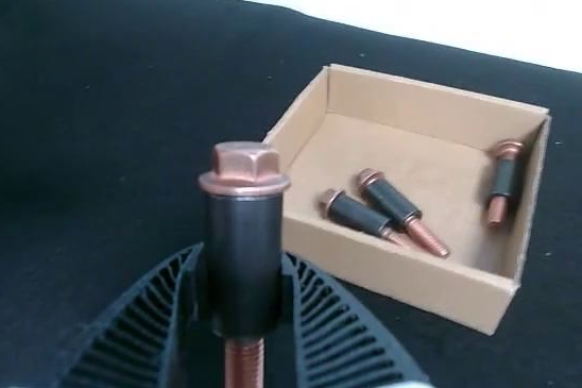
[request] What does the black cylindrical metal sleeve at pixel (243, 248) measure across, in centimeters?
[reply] 1.9
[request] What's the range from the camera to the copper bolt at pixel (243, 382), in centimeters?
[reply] 13.3
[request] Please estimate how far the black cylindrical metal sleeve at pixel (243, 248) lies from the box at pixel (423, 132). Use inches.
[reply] 10.9
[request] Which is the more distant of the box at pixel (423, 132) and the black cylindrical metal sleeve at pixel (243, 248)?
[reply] box
